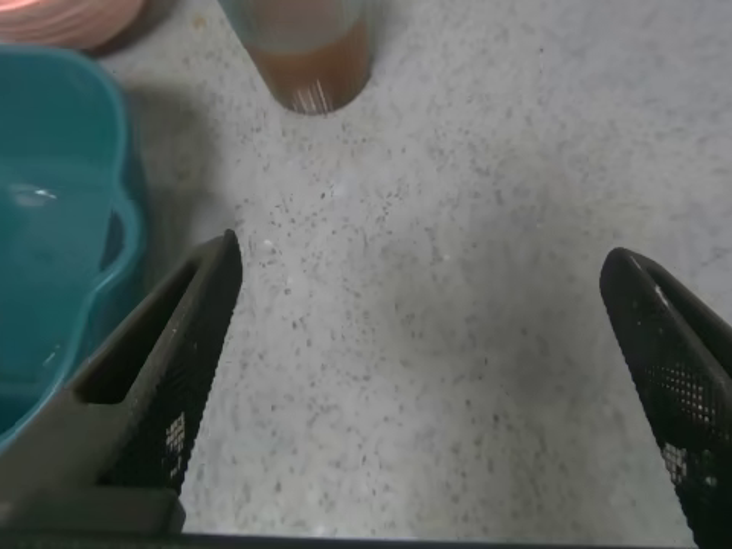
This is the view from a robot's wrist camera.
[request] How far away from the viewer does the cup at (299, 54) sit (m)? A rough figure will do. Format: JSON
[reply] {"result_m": 0.27}
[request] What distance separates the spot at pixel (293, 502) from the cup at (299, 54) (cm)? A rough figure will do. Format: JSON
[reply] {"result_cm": 24}
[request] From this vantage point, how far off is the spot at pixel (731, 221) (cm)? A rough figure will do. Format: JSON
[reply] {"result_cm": 27}
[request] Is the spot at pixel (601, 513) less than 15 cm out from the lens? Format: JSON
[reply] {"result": false}
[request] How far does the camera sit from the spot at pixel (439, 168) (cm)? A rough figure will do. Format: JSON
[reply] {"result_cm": 30}
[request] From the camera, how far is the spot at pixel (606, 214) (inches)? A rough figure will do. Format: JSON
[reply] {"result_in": 11}
